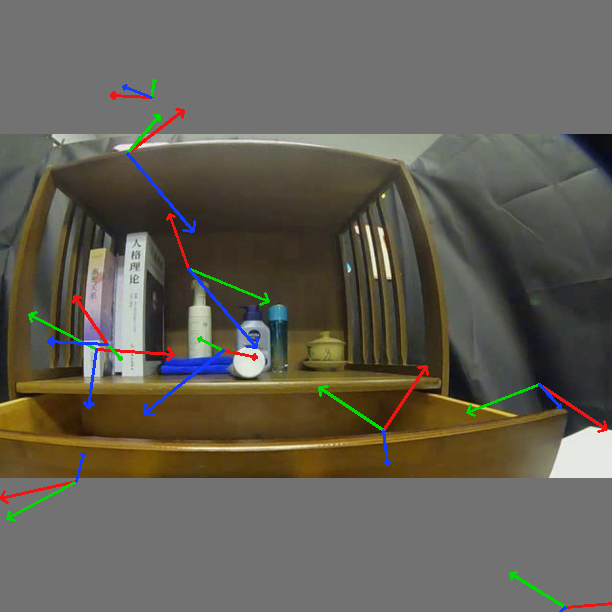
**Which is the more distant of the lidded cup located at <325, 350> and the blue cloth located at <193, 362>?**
Probably the lidded cup.

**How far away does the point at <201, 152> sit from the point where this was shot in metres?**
Depth: 0.410 m.

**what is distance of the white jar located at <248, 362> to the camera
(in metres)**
The camera is 0.347 m from the white jar located at <248, 362>.

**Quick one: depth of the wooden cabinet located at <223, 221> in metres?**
About 0.661 m from the camera.

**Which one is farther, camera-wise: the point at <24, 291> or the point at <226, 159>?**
The point at <226, 159>.

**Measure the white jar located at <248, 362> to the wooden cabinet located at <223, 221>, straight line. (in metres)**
It's about 0.443 m.

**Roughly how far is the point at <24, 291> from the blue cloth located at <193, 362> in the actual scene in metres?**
Estimated: 0.297 m.

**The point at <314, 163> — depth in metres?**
Approximately 0.470 m.

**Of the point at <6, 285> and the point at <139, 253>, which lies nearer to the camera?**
the point at <139, 253>

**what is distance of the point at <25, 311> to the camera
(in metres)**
0.279 m, roughly.

